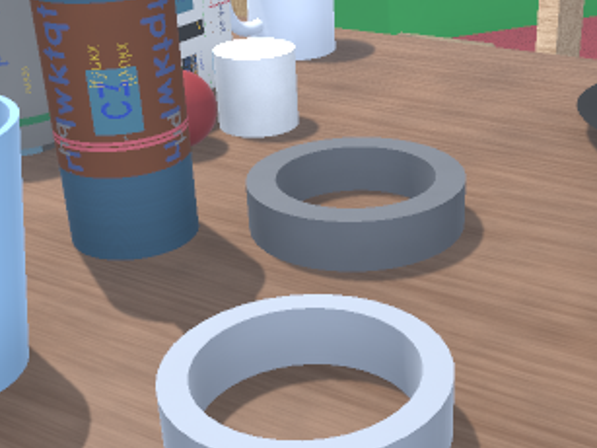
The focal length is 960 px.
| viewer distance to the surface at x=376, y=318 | 13.2 inches. |
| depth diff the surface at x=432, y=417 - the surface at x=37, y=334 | -4.0 inches. |
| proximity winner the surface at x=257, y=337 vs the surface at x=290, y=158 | The surface at x=257, y=337. |
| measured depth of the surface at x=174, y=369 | 12.4 inches. |
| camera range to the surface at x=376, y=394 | 13.2 inches. |
